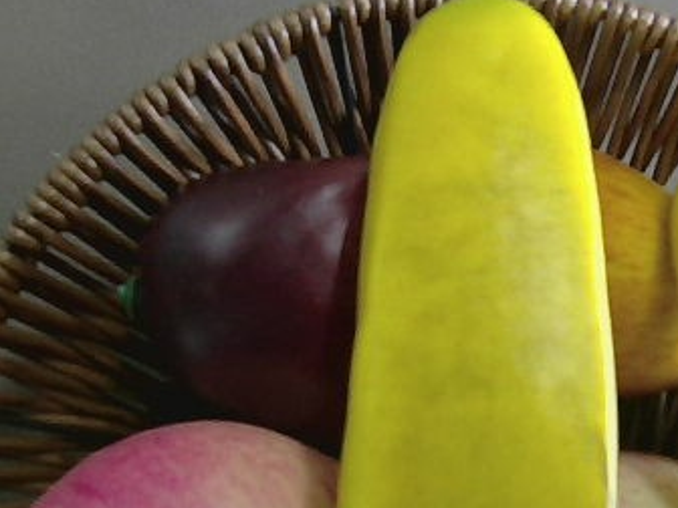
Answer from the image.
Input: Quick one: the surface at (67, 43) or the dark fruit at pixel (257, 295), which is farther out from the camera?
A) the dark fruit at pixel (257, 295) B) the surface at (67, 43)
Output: B
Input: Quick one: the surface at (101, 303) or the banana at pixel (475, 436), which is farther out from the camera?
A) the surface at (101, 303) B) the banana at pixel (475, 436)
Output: A
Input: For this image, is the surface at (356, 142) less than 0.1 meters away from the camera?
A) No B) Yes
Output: A
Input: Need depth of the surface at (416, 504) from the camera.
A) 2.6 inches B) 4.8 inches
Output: B
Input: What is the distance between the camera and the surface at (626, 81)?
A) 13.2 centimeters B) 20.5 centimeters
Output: B
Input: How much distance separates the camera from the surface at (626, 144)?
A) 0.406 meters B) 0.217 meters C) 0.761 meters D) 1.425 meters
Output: B
